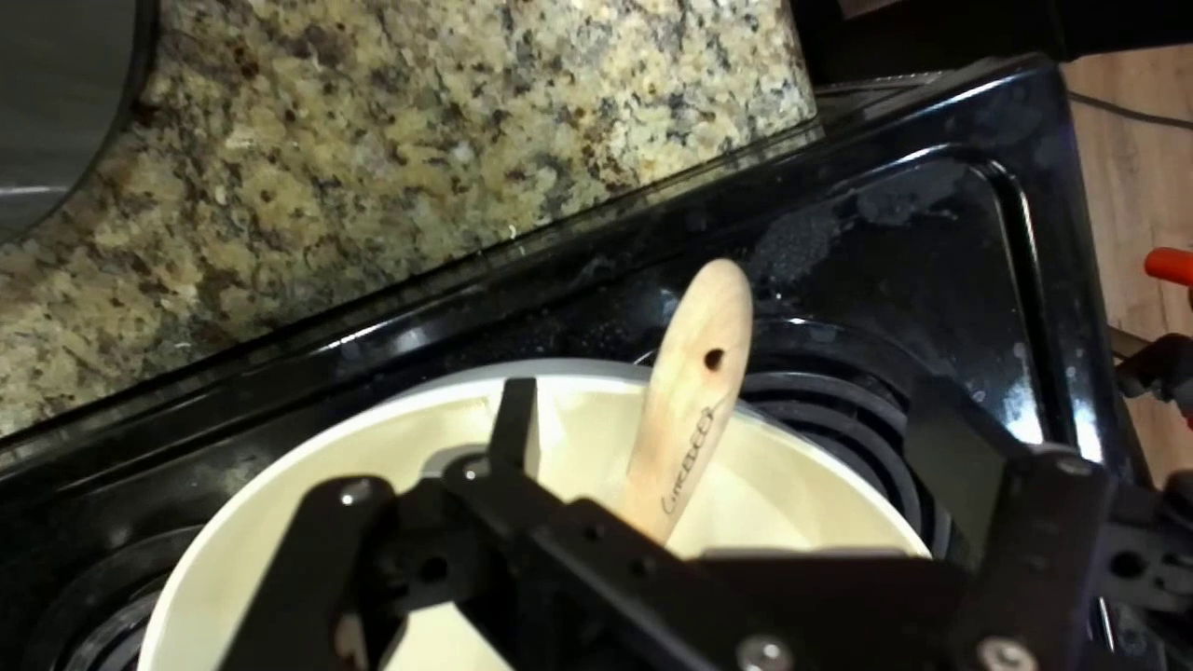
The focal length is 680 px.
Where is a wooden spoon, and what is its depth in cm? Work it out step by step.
Position in the image: (684, 419)
Opposite edges: (647, 386), (731, 414)
Size in pixels = √((731 − 647)² + (414 − 386)²) = 89 px
Physical size ≈ 2.3 cm
Depth = focal length × physical size ÷ size in pixels = 680 × 2.3 ÷ 89 = 17.6 cm
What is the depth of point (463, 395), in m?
0.190
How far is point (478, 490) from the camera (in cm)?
10.8
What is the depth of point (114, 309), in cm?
30.4
